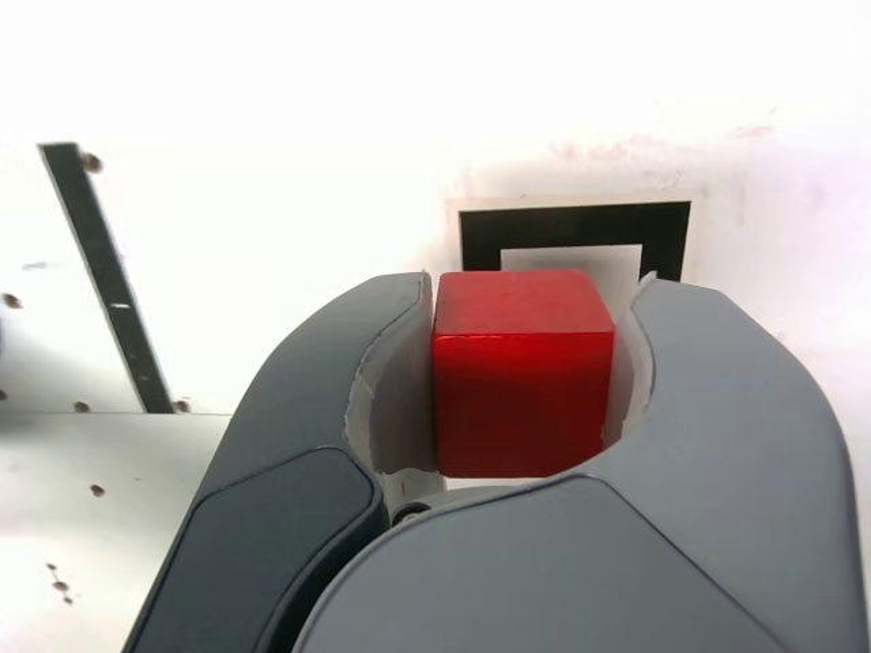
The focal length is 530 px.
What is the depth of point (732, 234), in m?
0.225
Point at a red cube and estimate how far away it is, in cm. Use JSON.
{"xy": [542, 393], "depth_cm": 11.4}
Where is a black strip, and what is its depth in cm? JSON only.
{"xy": [61, 157], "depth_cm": 24.2}
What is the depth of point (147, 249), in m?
0.259
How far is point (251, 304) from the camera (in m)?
0.266
